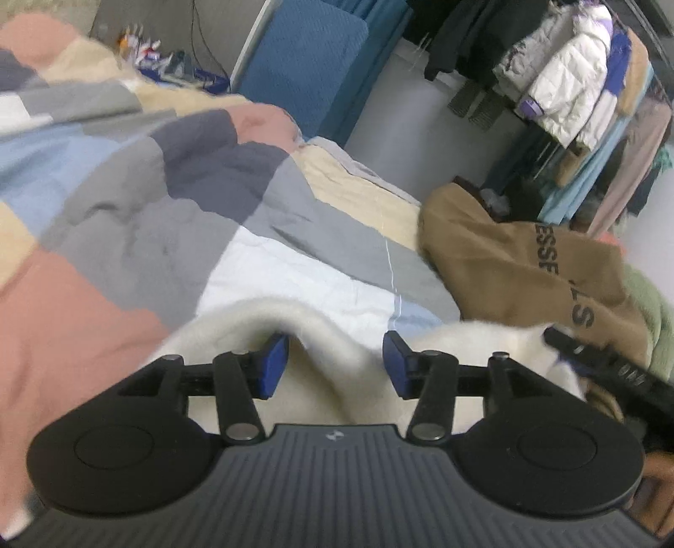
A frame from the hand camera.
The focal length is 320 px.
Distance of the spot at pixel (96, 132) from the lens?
10 inches, roughly.

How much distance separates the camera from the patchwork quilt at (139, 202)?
Roughly 10 inches from the viewpoint.

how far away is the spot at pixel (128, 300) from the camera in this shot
Maybe 8 inches.

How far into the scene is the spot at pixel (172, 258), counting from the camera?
10 inches from the camera.

